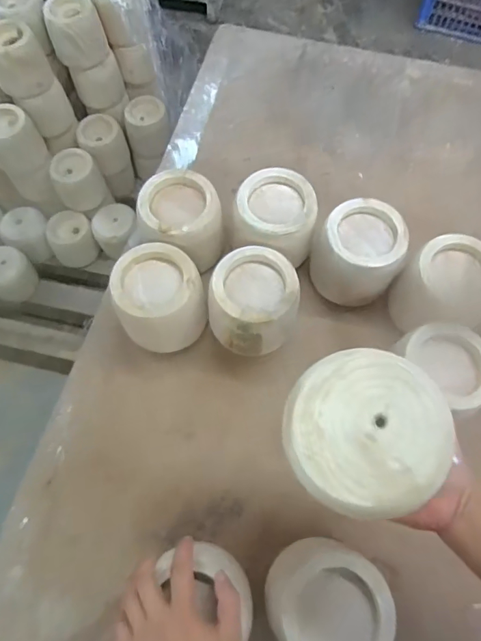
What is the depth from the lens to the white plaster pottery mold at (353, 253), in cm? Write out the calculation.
Edges: (359, 198), (359, 306)
True span across the view ≈ 17.4 cm
Apparent span = 306 - 198 = 108 px
Focal length ≈ 450 px
Depth = focal length * true span / apparent span = 450 * 17.4 / 108 = 72.5 cm
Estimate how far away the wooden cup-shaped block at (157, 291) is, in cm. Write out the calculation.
Edges: (158, 242), (158, 353)
True span across the view ≈ 16.9 cm
Apparent span = 353 - 242 = 111 px
Depth = focal length * true span / apparent span = 450 * 16.9 / 111 = 68.5 cm
